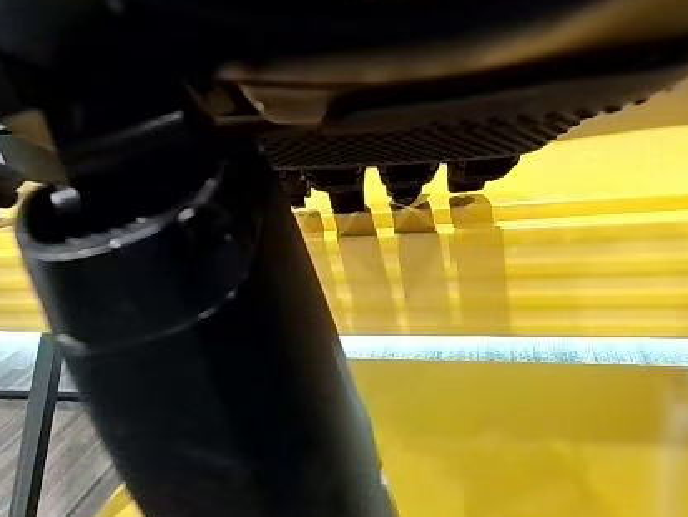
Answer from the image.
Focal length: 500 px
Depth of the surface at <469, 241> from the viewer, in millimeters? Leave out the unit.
179

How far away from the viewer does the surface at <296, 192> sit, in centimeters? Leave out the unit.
16.9

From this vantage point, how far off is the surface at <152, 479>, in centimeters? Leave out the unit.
6.1

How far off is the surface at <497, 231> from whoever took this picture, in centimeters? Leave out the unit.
17.5

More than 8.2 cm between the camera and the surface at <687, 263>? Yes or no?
Yes

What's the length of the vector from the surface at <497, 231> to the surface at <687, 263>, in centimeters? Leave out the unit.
5.9

